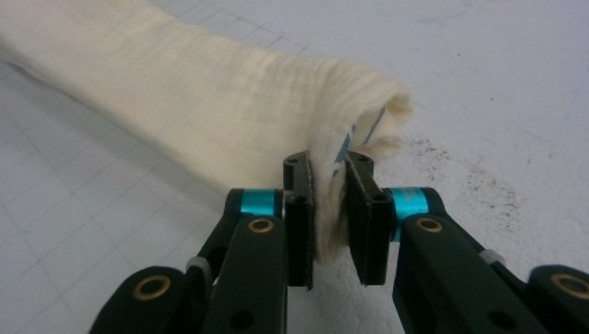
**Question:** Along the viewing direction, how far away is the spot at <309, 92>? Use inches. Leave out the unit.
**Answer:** 4.8

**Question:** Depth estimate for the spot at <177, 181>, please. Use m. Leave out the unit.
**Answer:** 0.134

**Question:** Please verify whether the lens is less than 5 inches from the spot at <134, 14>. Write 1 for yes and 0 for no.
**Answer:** 0

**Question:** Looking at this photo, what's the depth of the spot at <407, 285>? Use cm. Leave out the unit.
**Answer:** 6.8

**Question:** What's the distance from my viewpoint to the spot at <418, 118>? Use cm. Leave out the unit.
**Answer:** 14.7

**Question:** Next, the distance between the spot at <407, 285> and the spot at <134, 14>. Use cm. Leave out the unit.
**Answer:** 19.1

